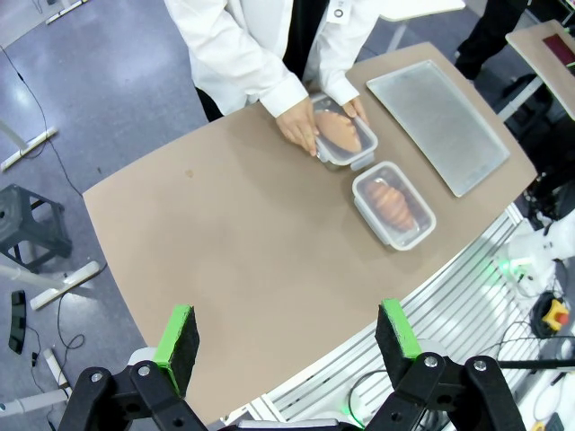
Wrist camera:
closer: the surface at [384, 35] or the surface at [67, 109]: The surface at [67, 109]
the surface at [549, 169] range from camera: 1.64 meters
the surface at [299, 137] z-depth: 0.69 meters
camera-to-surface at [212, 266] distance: 0.66 meters
